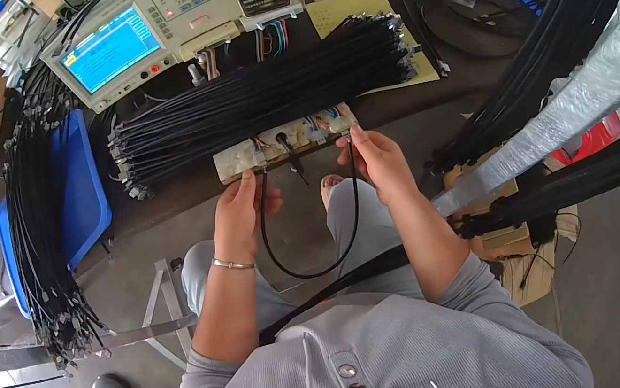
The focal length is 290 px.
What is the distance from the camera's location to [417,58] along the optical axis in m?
0.45

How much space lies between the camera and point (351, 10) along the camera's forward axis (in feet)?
1.66

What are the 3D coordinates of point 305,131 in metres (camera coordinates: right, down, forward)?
(-0.005, -0.095, 0.435)

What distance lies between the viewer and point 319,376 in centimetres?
22.0

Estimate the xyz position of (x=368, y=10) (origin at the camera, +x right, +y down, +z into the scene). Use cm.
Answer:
(13.6, -38.0, 50.7)

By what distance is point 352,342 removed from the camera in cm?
25.3

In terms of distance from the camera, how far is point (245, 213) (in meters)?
0.38

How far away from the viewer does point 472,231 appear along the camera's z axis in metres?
0.53

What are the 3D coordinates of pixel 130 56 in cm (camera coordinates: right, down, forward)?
(-28.3, -23.8, 37.1)

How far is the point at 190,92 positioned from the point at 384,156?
29.6cm

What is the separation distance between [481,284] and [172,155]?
0.50 m

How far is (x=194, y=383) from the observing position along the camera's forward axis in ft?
0.96

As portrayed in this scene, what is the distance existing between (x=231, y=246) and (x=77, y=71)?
1.301ft

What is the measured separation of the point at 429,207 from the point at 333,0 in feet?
1.48

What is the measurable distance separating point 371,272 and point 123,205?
49.4 cm

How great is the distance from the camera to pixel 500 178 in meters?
0.35

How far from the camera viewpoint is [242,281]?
0.37 metres

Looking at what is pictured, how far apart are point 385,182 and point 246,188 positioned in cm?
19.3
